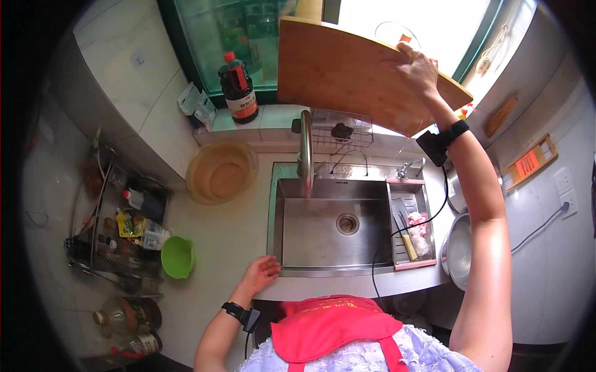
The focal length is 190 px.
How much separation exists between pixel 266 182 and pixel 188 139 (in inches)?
14.83

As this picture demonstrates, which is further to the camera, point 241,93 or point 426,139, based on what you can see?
point 241,93

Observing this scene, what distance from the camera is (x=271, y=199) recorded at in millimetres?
715

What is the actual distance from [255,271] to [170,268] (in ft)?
1.092

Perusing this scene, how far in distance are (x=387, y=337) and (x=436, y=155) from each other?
316mm

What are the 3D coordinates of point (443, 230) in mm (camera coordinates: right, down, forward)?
(566, 158, 693)

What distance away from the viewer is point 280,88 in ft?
1.552

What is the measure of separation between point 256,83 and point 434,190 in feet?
3.012

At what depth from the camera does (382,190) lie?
1.014m

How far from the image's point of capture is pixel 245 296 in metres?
0.427

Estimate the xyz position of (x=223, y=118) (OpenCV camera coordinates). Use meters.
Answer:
(-0.696, -0.580, 1.259)

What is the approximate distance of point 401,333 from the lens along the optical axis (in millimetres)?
202

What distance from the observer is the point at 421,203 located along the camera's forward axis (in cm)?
77.1

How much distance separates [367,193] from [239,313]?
868 millimetres

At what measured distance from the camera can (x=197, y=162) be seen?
2.182 ft

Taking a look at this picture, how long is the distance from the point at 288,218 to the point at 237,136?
55.7 centimetres

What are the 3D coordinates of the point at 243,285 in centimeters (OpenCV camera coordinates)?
(-19.0, 24.3, 44.7)

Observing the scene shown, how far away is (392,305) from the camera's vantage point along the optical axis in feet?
3.497

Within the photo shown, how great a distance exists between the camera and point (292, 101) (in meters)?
0.543
